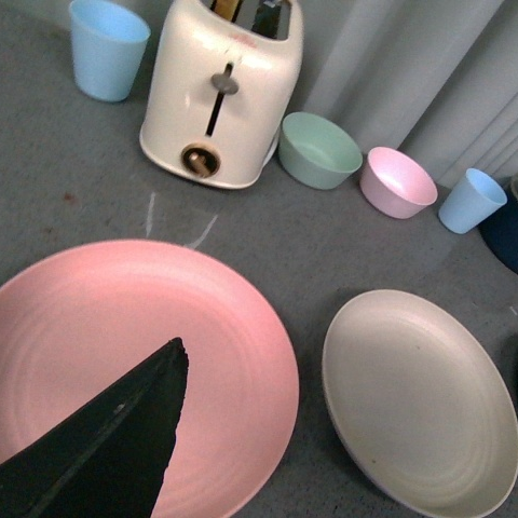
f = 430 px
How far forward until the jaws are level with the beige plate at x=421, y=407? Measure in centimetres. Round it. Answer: About 21 centimetres.
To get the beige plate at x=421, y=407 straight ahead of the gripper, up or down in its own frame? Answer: Down.
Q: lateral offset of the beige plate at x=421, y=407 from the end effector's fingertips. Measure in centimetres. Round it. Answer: 9 centimetres to the right.
